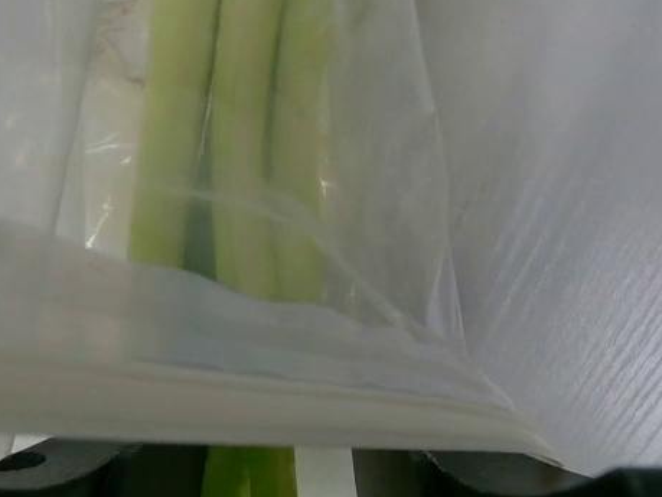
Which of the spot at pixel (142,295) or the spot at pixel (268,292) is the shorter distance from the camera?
The spot at pixel (268,292)
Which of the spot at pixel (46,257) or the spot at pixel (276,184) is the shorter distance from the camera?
The spot at pixel (276,184)
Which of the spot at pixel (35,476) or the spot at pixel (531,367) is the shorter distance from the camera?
The spot at pixel (35,476)
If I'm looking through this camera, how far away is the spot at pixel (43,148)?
About 18.9cm
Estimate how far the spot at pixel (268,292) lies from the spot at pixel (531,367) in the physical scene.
About 7.2cm
